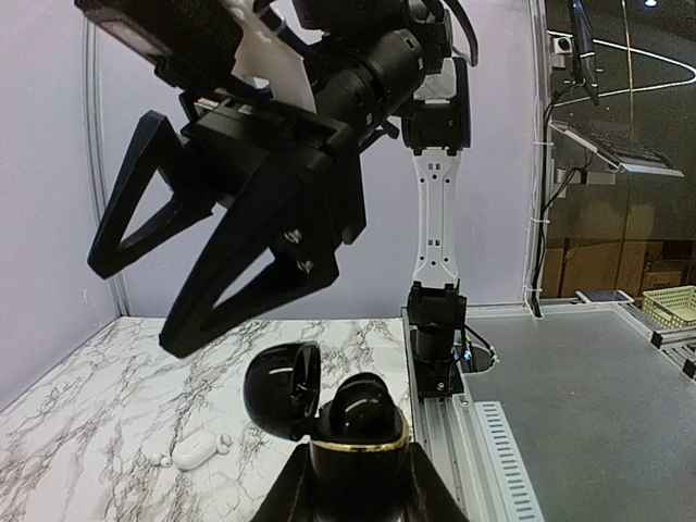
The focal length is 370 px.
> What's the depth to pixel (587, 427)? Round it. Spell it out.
Forty centimetres
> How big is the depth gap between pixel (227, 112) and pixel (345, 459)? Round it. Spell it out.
Seven centimetres
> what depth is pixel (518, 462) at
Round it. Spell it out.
Thirty-six centimetres
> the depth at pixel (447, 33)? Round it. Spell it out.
Twenty-one centimetres
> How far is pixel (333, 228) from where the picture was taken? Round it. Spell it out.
Fourteen centimetres
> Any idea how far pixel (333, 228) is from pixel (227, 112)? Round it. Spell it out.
Seven centimetres
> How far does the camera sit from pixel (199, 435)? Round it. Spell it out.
Forty-one centimetres
